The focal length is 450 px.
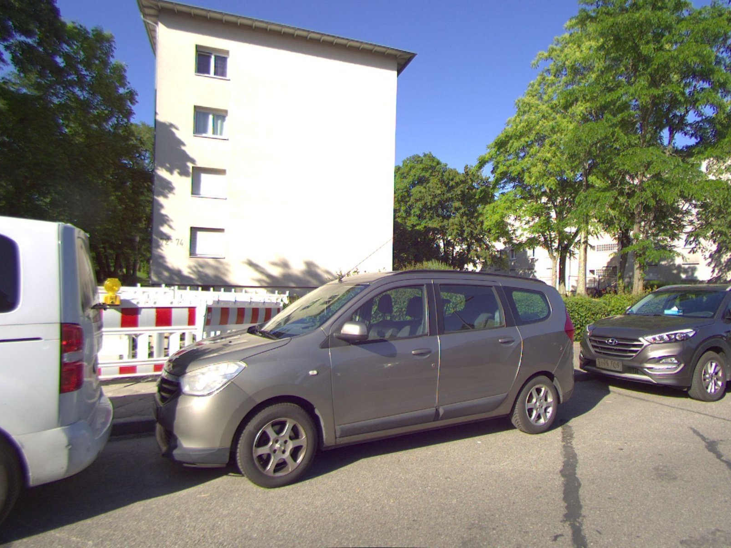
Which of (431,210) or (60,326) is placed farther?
(431,210)

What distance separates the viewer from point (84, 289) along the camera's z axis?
3.28 m

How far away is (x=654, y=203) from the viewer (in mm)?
17304

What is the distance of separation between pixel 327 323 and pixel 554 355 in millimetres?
2769

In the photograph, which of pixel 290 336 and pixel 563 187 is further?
pixel 563 187

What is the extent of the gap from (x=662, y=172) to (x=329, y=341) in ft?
48.4

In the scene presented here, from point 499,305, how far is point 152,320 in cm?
452

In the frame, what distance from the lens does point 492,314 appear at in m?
4.70

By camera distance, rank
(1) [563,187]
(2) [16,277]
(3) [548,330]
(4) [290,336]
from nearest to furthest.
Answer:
(2) [16,277] < (4) [290,336] < (3) [548,330] < (1) [563,187]

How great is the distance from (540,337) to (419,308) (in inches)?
60.2

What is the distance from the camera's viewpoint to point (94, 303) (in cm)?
345

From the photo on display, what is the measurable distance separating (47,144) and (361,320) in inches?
906

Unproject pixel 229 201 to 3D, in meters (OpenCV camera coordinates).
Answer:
(-6.51, -3.34, 21.87)

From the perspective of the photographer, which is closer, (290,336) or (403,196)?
(290,336)

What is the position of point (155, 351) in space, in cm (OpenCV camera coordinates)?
(-378, 135, 821)

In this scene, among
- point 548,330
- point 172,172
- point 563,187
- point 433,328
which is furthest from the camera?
point 563,187

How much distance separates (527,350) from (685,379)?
3.20 meters

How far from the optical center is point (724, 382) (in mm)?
7329

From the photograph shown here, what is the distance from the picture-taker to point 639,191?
49.6 ft

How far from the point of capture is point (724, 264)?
35793mm

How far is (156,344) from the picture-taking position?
27.5 ft

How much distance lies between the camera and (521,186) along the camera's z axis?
31733 millimetres

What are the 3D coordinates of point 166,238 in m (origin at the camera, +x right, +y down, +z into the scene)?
(-9.15, -1.55, 21.00)
